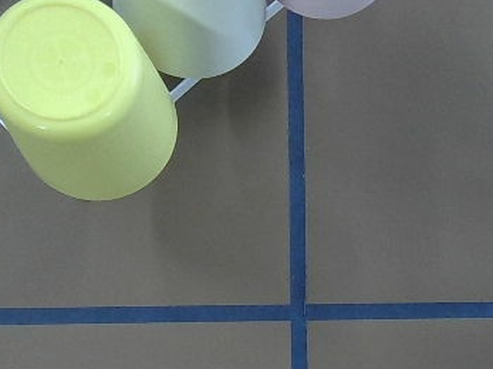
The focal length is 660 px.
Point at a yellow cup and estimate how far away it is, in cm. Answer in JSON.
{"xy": [76, 90], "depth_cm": 24.3}
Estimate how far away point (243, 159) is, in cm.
40.4
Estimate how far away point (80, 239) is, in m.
0.395
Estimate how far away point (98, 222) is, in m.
0.396
